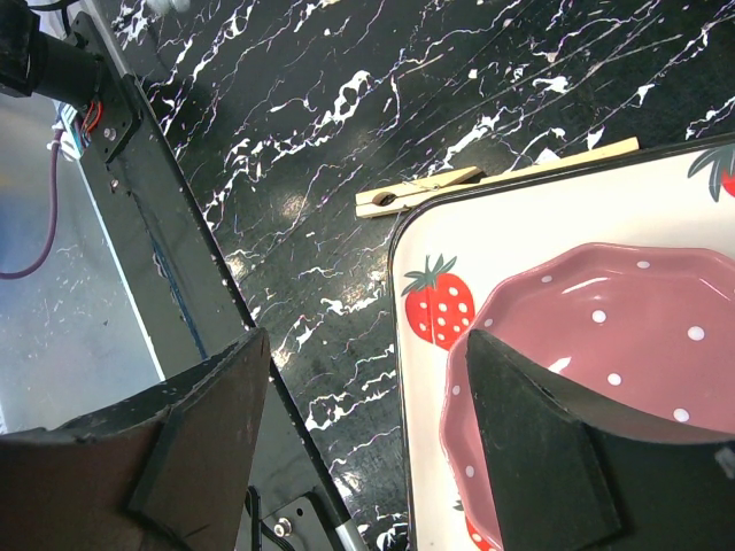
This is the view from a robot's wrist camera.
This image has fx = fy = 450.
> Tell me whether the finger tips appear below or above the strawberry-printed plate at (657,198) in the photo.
below
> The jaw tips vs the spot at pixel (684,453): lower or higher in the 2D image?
higher
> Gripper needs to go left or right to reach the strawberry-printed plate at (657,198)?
right
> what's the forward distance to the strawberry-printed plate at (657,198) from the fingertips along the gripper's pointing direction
10.4 cm
